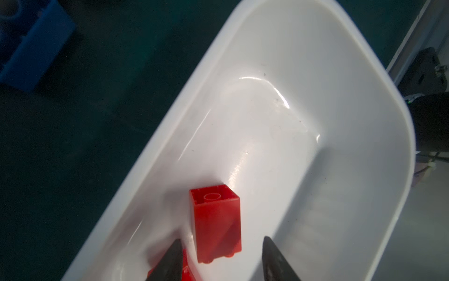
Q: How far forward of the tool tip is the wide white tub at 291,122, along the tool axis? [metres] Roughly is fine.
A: 0.08 m
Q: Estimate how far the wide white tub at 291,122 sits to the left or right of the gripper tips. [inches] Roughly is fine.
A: right by 3 in
